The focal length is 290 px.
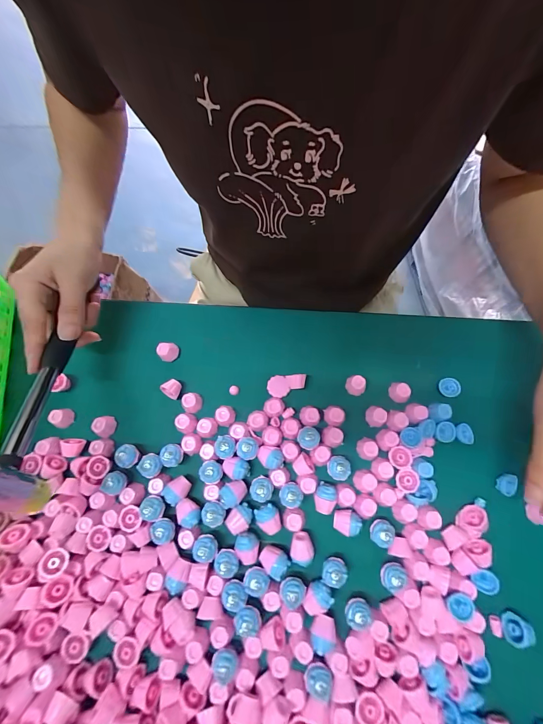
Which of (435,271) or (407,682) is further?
(435,271)

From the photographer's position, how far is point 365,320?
1.246 feet

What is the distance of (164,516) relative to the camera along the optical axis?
0.261 metres

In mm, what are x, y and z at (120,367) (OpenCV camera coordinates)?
(-165, 7, 319)

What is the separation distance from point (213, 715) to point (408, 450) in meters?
0.254

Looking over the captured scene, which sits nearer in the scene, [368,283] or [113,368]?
[113,368]

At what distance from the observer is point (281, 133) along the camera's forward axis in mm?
188

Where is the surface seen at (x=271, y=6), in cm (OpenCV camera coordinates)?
(0.0, -26.0, 21.4)

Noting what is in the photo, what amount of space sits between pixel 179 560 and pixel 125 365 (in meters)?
0.200

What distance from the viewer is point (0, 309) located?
12.12 inches

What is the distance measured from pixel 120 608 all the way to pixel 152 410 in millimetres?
179

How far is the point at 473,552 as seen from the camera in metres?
0.244

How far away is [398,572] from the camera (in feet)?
0.763

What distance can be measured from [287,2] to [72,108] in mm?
255

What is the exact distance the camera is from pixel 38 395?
0.751ft

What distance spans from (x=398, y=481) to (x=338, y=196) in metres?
0.245

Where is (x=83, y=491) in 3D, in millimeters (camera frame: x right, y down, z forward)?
(-171, 118, 266)

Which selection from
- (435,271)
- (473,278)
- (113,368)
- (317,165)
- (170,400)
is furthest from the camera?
(435,271)

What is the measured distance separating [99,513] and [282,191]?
1.063ft

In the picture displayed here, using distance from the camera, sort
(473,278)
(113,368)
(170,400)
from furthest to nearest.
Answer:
1. (473,278)
2. (170,400)
3. (113,368)

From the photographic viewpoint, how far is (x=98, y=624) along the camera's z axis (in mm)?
223

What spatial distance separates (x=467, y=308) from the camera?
77.2 centimetres

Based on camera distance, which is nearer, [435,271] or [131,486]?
[131,486]
